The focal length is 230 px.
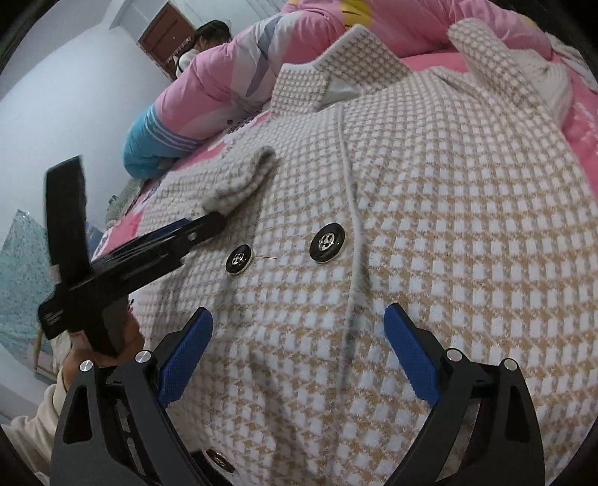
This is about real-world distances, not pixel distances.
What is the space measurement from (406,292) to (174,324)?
197 mm

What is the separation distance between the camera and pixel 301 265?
0.144 metres

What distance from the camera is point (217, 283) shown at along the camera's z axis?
0.186m

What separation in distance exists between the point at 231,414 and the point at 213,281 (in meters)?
0.114

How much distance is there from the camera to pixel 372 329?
0.330 ft

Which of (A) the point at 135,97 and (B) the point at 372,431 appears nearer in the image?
(B) the point at 372,431

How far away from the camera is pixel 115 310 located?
5.17 inches

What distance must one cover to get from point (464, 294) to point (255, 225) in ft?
0.543

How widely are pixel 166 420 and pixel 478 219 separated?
0.166 m

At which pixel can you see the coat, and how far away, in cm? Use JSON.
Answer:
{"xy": [429, 224], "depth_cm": 12.1}

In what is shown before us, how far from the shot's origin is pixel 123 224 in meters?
0.702

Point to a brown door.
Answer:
(164, 33)

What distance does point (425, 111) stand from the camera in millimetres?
173

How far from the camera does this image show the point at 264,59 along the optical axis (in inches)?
17.13

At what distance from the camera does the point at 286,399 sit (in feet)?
0.316

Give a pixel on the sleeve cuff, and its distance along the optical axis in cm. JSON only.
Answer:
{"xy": [243, 179], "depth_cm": 20.8}

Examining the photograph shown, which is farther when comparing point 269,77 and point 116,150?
point 116,150

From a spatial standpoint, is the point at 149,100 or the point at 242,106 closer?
the point at 242,106

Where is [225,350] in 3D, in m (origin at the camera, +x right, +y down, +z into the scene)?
(-0.047, 0.067, 0.135)

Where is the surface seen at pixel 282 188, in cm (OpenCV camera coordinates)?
(-1.2, -5.2, 19.9)
